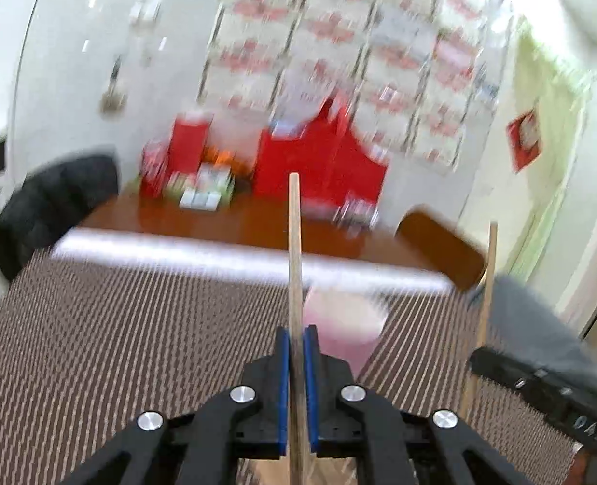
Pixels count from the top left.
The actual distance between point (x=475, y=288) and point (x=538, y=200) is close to 154.7 cm.
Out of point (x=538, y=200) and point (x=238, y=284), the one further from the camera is point (x=538, y=200).
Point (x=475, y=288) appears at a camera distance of 67.3 cm.
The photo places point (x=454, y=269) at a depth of 82.5 cm.
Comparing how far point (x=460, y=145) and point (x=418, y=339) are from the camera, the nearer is point (x=418, y=339).
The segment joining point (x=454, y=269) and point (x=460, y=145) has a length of 66.9 cm.
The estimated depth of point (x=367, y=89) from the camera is 99.2 cm.
